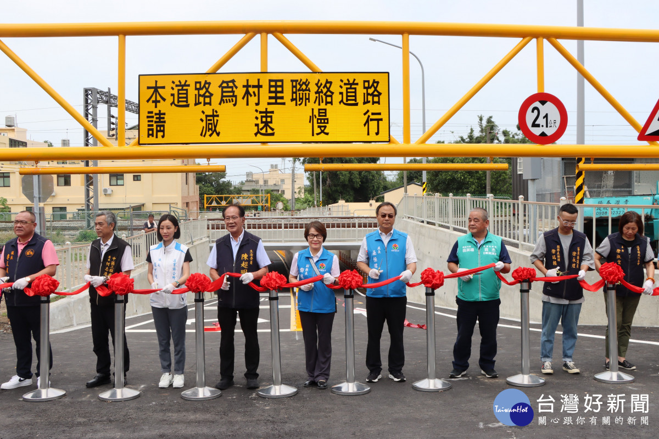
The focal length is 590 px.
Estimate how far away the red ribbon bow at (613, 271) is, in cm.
636.7
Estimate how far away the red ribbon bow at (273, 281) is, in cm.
608.2
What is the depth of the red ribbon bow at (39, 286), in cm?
612.5
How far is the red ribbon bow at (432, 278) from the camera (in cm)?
630.1
